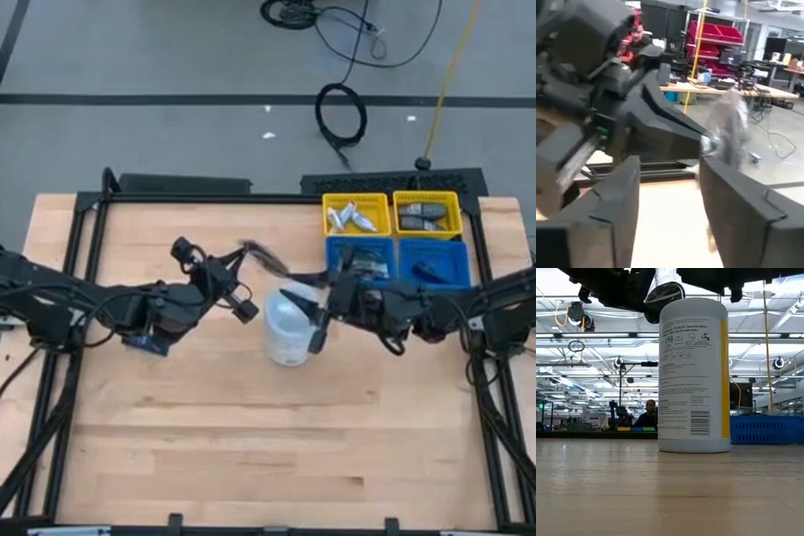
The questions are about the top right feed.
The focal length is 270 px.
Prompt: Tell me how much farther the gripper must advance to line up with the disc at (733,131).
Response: About 5.4 cm along the axis.

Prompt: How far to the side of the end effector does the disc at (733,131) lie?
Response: Just about 4.4 cm to the right.

